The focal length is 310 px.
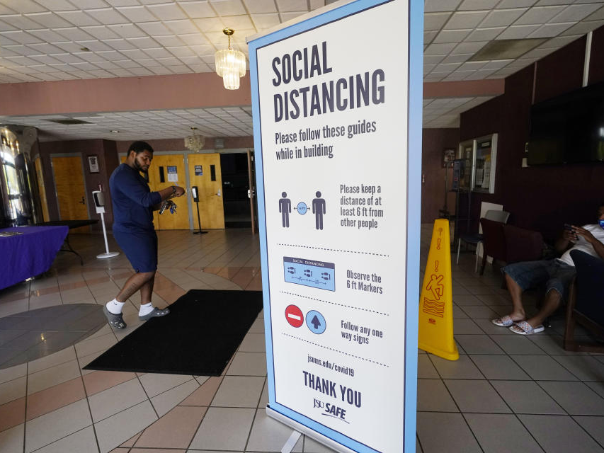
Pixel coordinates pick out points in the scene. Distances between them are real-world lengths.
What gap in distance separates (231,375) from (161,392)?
1.55ft

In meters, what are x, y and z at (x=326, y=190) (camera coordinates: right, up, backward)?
(0.11, 0.15, -1.30)

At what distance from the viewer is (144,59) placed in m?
3.89

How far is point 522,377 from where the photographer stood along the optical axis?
6.91 ft

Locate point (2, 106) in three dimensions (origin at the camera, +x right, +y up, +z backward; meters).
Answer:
(-4.53, 1.81, -4.72)

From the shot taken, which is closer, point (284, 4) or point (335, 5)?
point (335, 5)

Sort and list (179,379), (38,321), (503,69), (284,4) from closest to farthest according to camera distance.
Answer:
(179,379) → (284,4) → (38,321) → (503,69)

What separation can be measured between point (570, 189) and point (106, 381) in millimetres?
4691

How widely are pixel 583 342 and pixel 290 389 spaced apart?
2521mm

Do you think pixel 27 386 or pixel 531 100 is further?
pixel 531 100

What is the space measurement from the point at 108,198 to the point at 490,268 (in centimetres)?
945

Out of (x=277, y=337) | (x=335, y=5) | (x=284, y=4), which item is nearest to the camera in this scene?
(x=335, y=5)

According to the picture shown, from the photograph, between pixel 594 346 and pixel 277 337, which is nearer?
pixel 277 337

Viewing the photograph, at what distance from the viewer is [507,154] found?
14.5 feet

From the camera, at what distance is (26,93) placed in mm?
4673

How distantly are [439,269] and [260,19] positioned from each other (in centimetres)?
282

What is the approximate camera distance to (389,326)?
1.23 metres

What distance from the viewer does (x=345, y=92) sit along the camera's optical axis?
46.8 inches

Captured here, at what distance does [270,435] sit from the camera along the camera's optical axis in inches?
66.8

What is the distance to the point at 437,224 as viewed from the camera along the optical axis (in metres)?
2.38

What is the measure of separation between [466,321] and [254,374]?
2062 mm

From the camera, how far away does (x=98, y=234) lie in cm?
886

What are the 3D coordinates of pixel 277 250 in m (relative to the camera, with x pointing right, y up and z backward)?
(-0.12, -0.12, -1.52)
